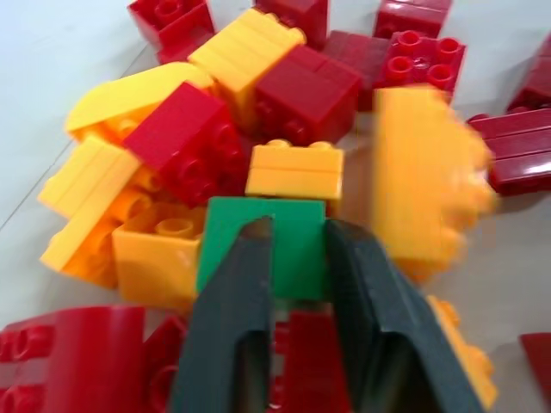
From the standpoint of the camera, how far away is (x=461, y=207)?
0.094m

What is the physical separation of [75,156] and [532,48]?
199mm

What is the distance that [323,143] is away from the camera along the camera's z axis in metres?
0.122

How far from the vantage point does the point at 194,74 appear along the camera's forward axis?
136mm

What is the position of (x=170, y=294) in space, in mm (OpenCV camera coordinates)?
(-34, 28, 110)

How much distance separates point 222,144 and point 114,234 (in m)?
0.048

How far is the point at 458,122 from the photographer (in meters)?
0.107

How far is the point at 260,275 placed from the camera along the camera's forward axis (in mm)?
67

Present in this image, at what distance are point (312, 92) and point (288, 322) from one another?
8.3cm

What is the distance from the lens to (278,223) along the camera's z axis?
0.102 meters

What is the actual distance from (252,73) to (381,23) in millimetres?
78

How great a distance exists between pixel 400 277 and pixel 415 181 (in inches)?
1.66

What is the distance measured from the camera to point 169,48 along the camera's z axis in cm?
16.8

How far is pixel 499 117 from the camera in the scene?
124 millimetres

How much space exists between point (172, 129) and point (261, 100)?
4.0 centimetres

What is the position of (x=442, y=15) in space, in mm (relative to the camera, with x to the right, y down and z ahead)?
(76, -87, 152)

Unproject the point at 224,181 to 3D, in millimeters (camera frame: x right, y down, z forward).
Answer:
(-20, -10, 132)

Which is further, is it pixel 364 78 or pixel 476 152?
pixel 364 78

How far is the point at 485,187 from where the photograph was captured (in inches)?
3.81
